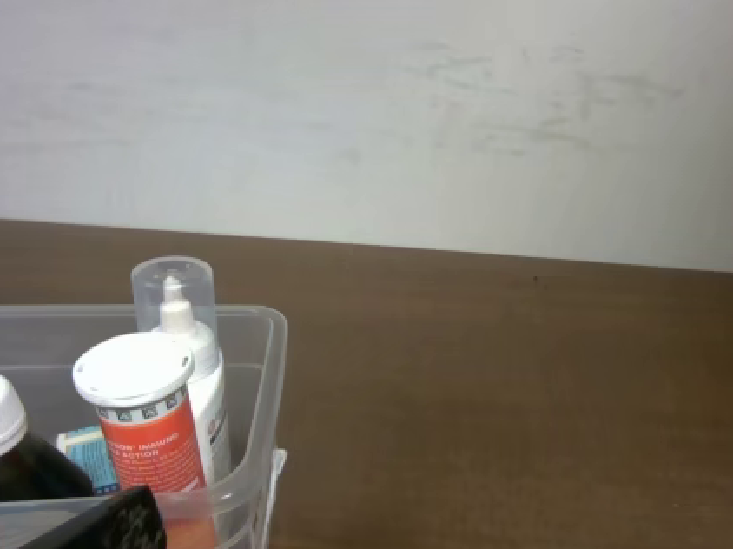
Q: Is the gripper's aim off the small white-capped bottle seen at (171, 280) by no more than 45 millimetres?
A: no
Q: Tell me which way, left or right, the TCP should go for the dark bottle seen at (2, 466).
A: Left, as far as I can tell.
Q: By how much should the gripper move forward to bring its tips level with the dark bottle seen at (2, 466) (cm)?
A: Still 8.3 centimetres.
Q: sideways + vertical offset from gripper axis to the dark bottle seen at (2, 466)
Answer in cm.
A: It's 15.2 centimetres to the left and 6.1 centimetres down in the gripper's frame.
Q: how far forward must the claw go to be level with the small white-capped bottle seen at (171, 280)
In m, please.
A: The small white-capped bottle seen at (171, 280): 0.131 metres.
